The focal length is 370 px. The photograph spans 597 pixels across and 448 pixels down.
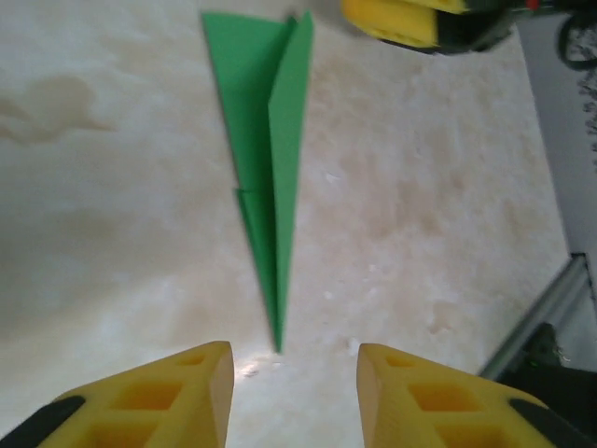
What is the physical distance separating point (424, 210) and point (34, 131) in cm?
27.7

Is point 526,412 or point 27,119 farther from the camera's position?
point 27,119

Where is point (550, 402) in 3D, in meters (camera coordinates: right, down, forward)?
(0.245, 0.167, 0.344)

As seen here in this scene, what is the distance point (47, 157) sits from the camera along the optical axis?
0.495 feet

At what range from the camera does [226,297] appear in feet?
0.635

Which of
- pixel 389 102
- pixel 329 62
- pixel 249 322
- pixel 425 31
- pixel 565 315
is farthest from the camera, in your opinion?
pixel 565 315

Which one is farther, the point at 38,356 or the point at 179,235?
the point at 179,235

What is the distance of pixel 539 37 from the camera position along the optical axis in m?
0.538

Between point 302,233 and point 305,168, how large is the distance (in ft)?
0.140

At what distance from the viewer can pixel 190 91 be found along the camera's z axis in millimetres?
194

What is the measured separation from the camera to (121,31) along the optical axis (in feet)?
0.574

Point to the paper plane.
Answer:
(271, 187)

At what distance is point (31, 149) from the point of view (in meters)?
0.148

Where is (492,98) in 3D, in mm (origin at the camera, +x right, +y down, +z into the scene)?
(237, -152, 429)

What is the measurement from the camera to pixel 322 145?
24.9 cm

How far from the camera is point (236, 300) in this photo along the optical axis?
0.647 ft

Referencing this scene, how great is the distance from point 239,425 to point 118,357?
7.4 cm

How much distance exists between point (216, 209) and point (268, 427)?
0.122 m
